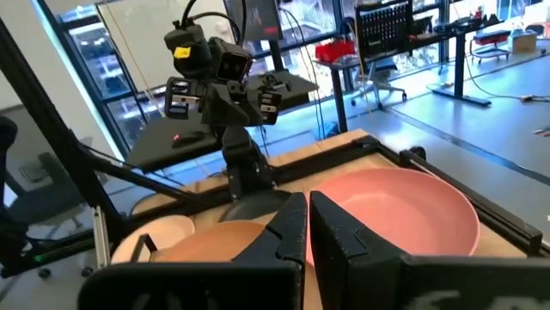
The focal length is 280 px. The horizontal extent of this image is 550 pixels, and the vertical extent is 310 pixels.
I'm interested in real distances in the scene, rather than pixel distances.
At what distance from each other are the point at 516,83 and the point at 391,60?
1.33 metres

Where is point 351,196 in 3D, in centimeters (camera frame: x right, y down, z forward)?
(9.9, 5.8, 39.2)

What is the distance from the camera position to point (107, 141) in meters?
3.27

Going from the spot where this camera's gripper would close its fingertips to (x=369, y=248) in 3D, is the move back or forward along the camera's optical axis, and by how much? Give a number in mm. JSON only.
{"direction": "back", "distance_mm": 46}

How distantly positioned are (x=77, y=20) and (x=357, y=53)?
292.1cm

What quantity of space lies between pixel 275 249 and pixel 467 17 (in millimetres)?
3316

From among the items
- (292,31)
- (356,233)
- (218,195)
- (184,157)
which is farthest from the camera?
(292,31)

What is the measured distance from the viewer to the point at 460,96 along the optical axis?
3.07 m

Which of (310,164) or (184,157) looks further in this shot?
(184,157)

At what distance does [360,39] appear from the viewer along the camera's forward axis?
2173mm

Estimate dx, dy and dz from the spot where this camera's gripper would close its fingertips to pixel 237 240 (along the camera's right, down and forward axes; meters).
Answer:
(-0.068, 0.097, 0.269)

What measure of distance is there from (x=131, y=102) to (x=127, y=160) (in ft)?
8.70

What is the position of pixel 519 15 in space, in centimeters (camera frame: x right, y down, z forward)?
(314.7, -184.2, 365.2)

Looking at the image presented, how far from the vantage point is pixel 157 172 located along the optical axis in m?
1.00

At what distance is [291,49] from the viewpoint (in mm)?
3450

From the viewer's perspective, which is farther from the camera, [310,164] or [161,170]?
[161,170]

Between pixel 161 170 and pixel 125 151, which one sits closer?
pixel 161 170

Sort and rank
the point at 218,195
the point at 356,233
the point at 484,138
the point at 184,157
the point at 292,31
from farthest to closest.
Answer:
1. the point at 292,31
2. the point at 484,138
3. the point at 184,157
4. the point at 218,195
5. the point at 356,233

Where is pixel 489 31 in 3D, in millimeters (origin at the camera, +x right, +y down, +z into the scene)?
(2771, -1638, 3669)

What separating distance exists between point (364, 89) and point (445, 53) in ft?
4.10

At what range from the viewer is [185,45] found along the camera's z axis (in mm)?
436

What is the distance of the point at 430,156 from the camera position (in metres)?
2.25

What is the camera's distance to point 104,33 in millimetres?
2993

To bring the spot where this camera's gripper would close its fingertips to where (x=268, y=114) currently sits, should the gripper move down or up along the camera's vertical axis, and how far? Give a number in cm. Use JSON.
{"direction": "up", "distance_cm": 8.7}

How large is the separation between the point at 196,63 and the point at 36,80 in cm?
36.7

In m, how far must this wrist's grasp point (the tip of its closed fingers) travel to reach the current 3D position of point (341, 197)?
0.29

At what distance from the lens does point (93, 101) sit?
3214 mm
